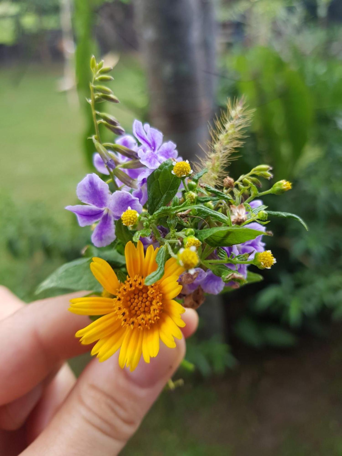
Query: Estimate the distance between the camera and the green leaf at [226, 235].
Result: Roughly 5.3 inches from the viewpoint.
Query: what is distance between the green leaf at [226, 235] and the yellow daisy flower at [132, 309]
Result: Roughly 1.3 inches in a straight line.
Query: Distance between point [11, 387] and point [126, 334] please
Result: roughly 3.6 inches
